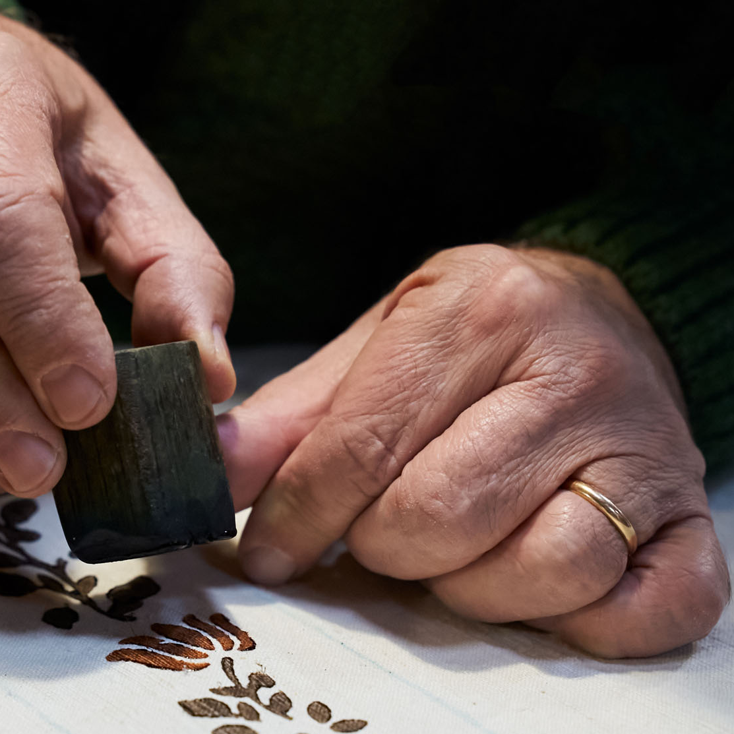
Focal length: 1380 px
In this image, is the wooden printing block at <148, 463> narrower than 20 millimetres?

no

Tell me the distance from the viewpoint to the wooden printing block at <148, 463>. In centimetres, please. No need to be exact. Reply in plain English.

Along the camera's viewing axis, the wooden printing block at <148, 463> is 30 centimetres out.

